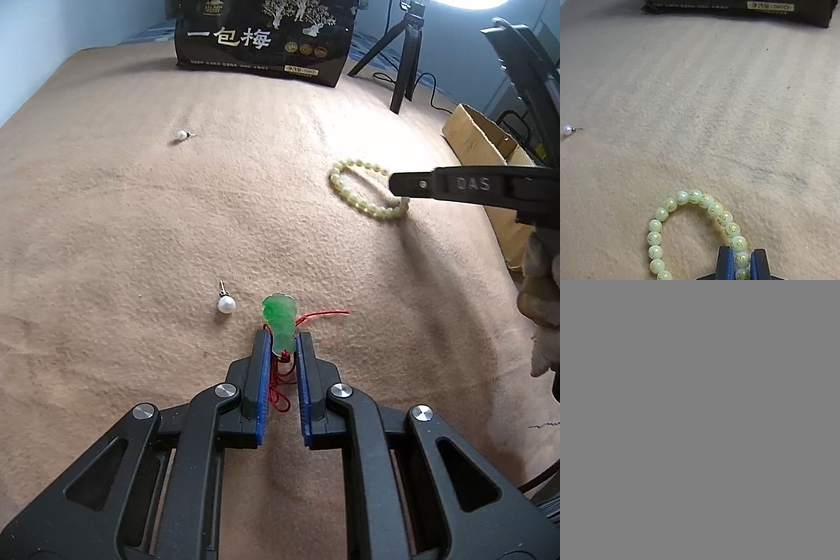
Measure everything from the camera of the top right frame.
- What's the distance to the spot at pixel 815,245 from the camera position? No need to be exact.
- around 0.12 m
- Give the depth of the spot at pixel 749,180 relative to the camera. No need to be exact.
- around 0.15 m
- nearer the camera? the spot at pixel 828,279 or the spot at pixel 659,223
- the spot at pixel 828,279
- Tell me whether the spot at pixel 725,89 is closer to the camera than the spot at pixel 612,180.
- no
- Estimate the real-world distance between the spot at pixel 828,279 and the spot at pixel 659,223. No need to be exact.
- around 0.09 m
